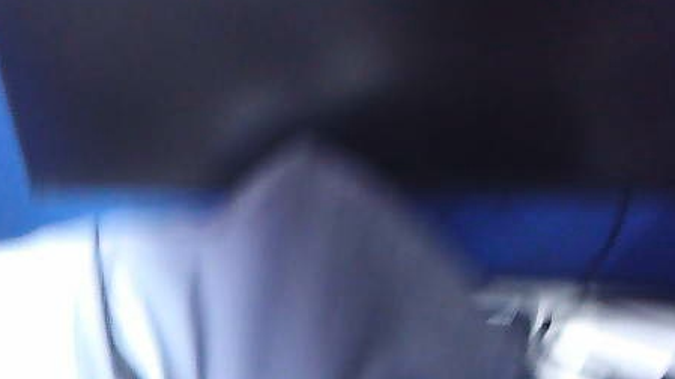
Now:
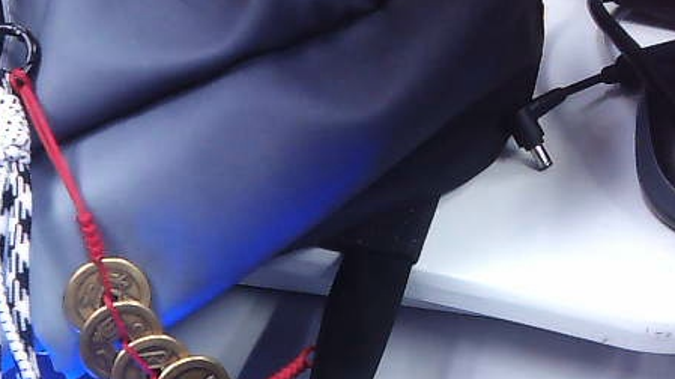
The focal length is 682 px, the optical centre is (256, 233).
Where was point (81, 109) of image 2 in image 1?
out of view
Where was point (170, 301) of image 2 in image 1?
out of view
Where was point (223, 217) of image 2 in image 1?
out of view
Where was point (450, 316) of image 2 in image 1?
out of view
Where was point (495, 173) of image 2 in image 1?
out of view
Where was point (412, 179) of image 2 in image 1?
out of view
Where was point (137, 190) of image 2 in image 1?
out of view
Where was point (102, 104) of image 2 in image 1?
out of view
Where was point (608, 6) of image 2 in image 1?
out of view
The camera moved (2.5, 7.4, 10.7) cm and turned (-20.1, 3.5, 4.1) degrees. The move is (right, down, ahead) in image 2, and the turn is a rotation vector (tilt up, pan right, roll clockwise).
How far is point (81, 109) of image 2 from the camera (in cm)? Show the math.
In image 1: out of view, so can't triangulate
Depth ≈ 21.0 cm
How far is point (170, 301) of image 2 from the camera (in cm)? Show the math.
In image 1: out of view, so can't triangulate
Depth ≈ 21.4 cm
